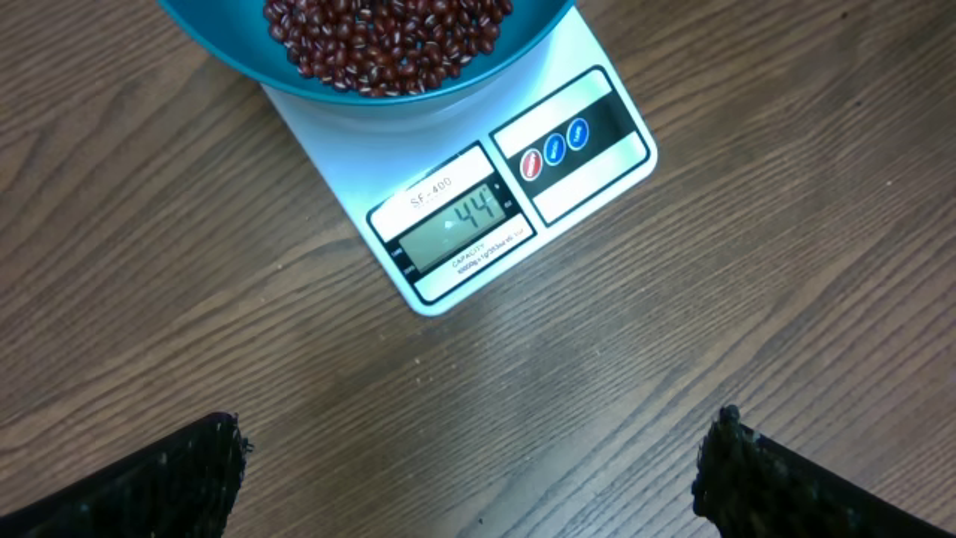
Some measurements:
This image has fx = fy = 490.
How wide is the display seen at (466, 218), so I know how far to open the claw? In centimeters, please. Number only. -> 2.0
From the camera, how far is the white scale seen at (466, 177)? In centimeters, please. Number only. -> 24.2
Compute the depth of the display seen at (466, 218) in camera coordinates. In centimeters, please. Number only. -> 24.6
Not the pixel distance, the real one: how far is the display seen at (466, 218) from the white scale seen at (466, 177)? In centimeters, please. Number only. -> 2.1
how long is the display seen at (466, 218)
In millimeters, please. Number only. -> 53
